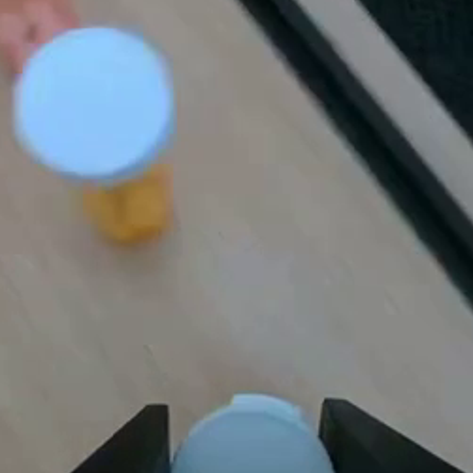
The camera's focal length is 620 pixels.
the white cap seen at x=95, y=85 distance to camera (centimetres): 10
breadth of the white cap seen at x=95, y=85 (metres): 0.03
